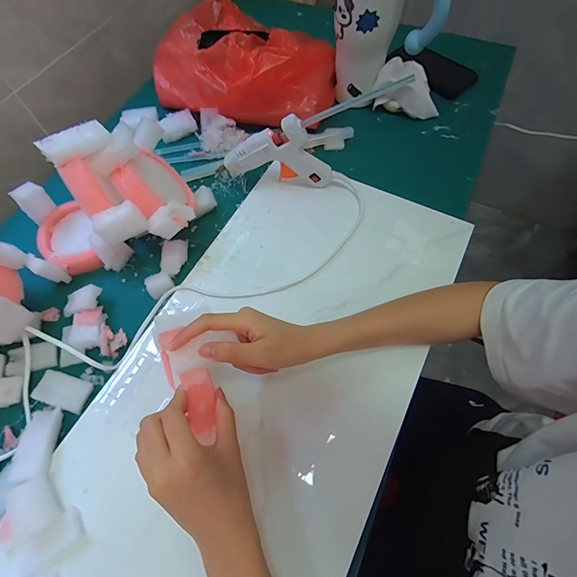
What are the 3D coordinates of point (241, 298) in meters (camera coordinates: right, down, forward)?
(-0.057, 0.012, 0.411)

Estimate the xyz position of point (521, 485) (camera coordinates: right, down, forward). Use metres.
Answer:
(0.185, 0.157, 0.269)

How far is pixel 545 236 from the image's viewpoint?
1288 millimetres

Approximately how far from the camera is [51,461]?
33.3cm

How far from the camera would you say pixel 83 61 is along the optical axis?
2.016 ft

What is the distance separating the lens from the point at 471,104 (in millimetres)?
562

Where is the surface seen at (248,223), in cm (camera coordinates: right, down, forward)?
(-5.4, -8.8, 46.2)

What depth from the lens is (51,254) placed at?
42.1 cm

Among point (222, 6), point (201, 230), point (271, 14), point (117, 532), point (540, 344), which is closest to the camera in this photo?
point (540, 344)

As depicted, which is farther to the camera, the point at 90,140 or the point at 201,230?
the point at 201,230

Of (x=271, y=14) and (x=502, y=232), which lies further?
(x=502, y=232)

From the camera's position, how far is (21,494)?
0.306 meters

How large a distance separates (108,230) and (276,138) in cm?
22.5

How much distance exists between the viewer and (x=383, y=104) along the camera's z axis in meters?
0.550

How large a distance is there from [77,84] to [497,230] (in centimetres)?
139.5

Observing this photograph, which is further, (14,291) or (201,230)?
(201,230)

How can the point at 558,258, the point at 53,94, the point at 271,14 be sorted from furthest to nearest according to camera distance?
the point at 558,258, the point at 271,14, the point at 53,94

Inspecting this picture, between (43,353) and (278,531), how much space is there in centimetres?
32.1

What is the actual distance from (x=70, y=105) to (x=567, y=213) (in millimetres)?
1518

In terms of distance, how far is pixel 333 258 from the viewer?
0.439m

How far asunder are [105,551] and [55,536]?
4.7 cm

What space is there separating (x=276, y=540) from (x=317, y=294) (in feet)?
0.816

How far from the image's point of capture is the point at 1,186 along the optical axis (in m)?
0.568
